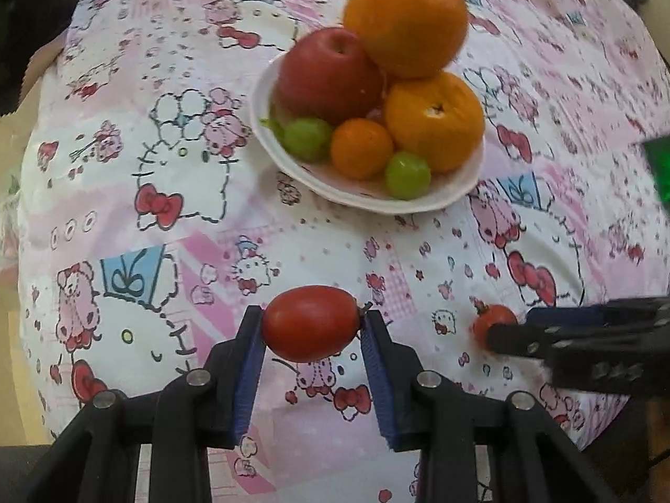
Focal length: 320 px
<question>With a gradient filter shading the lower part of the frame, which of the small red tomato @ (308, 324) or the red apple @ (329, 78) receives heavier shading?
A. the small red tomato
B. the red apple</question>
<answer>A</answer>
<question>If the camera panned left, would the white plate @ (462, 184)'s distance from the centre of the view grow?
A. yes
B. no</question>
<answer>A</answer>
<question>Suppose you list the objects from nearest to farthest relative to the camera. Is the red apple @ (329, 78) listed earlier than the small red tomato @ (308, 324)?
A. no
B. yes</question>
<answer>A</answer>
